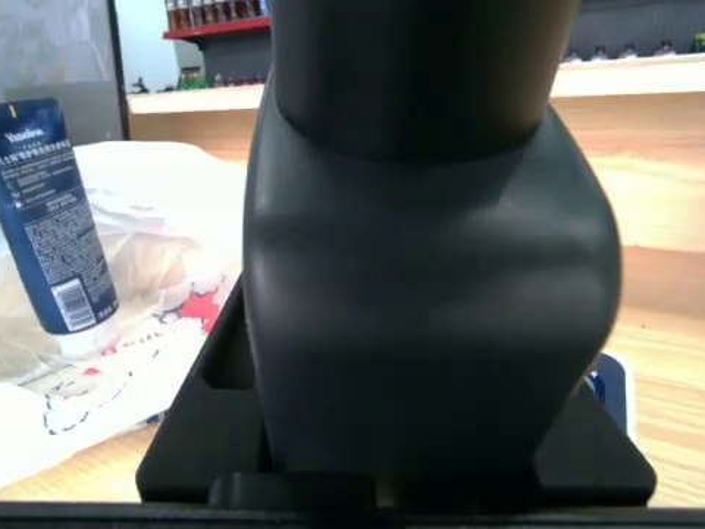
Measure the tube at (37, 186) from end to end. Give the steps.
True size ≈ 16.7 cm
Endpoints: (4, 103), (95, 326)
Size in pixels = √((95 - 4)² + (326 - 103)²) = 241 px
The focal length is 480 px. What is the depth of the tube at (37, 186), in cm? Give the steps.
Distance = focal length · true size / size in pixels = 480 · 16.7 / 241 = 33.3 cm
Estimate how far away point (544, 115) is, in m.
0.054
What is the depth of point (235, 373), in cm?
8.9
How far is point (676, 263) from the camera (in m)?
0.424
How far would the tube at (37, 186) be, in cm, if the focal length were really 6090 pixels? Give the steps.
Distance = focal length · true size / size in pixels = 6090 · 16.7 / 241 = 422.0 cm
